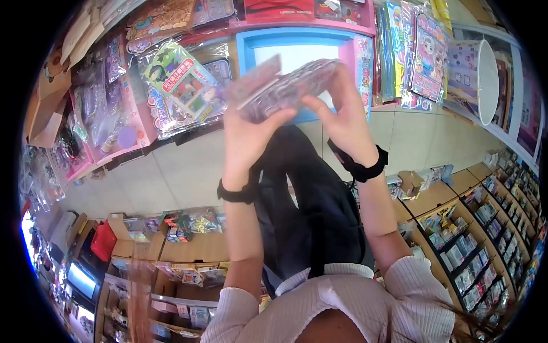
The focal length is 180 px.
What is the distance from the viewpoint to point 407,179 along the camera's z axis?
1311 mm

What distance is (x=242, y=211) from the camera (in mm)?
263

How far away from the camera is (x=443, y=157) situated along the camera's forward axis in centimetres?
142.6

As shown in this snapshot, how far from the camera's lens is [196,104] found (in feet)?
0.809

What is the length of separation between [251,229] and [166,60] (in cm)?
30.3

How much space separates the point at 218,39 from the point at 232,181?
0.233 m

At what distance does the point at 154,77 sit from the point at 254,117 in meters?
0.184

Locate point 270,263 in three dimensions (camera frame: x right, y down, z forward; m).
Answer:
(-0.039, 0.221, 0.410)

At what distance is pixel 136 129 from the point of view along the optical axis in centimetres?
22.4

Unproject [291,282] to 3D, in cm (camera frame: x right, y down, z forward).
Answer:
(1.3, 24.6, 35.9)

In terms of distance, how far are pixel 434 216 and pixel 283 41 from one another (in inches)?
78.62

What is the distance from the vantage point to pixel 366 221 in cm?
30.2

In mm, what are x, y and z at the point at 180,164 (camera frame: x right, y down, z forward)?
(-882, -99, 1294)

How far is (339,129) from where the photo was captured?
0.624ft

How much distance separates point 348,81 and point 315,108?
2.05 inches

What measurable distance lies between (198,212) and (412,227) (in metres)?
1.812

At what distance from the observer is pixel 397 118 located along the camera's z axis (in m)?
1.140

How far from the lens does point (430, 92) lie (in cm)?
22.1
